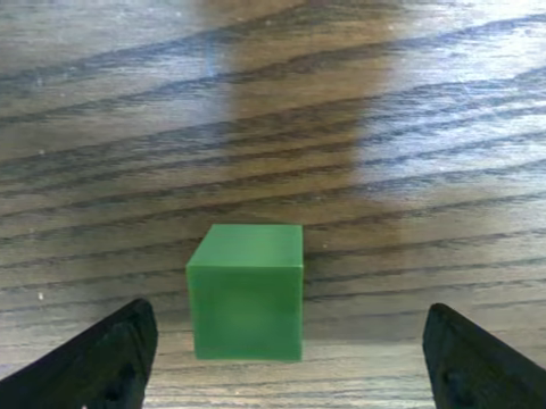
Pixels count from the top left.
What lateral offset separates the green cube from the gripper's fingertips? Round it.
Left: 1 centimetre
Homework: given the wrist camera view, must the robot's hand move up or down to point directly at the green cube?
Up
